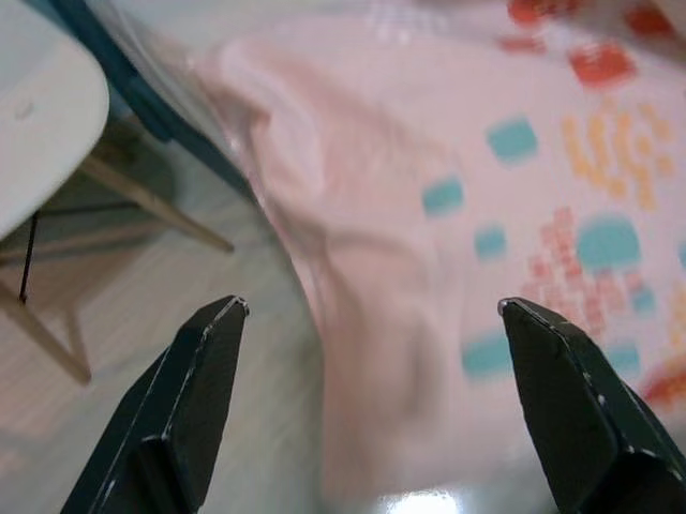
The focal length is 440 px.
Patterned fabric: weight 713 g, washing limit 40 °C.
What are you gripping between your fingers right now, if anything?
Nothing, the jaws are open.
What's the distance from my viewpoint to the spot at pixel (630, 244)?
about 243 millimetres
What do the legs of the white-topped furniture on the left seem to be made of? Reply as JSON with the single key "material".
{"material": "wood"}
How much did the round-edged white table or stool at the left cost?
I can't tell its price from the photo.
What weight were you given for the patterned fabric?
713 g
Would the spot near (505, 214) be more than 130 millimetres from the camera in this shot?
yep
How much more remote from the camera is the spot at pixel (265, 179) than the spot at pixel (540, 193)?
about 54 millimetres
